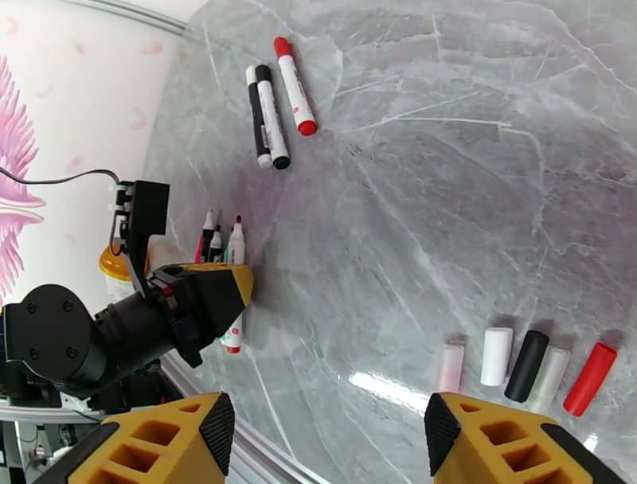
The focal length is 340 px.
[request] To slide the white cap at x=498, y=338 away from the centre of the photo, which side of it should you push on, left or right?
[reply] left
[request] A tight bounding box around the white cap at x=498, y=338 must grow to also include the black cap at x=263, y=74. Which side edge has to be pushed outward, the right or left one?
[reply] left
[request] With a barrier placed midway between the red pen cap at x=593, y=373 and the black cap at x=263, y=74, which side of it in the image, right or left, would the arm reach to grab the black cap at x=263, y=74?
[reply] left
[request] If you index the photo as a matrix with rows counted from the top, does the black cap at x=263, y=74 sit in an earlier row than the white cap at x=498, y=338?
[reply] yes
